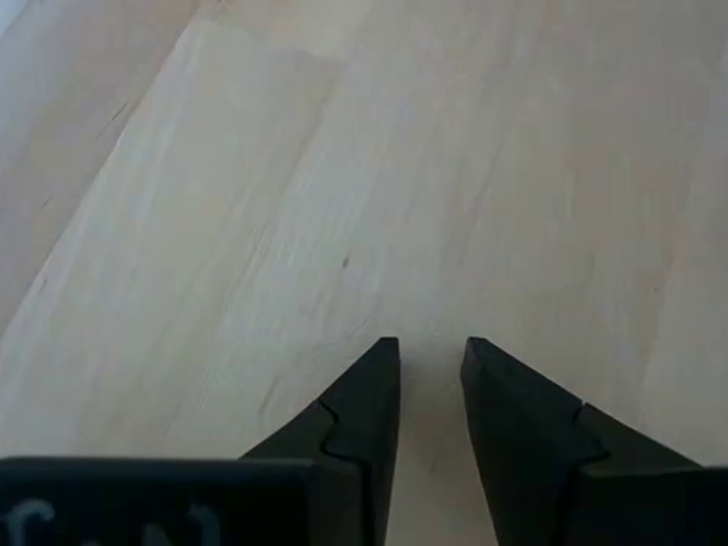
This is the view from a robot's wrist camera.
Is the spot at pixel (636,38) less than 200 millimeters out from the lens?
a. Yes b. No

a.

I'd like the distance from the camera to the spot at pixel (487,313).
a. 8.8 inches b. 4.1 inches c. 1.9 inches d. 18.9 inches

b.

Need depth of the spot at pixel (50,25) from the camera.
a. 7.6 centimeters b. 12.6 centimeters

b.

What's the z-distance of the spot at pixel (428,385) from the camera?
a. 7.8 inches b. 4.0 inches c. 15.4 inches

b.

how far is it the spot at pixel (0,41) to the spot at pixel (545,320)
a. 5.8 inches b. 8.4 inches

a.

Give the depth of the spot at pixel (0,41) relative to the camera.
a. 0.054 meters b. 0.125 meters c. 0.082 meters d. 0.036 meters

b.

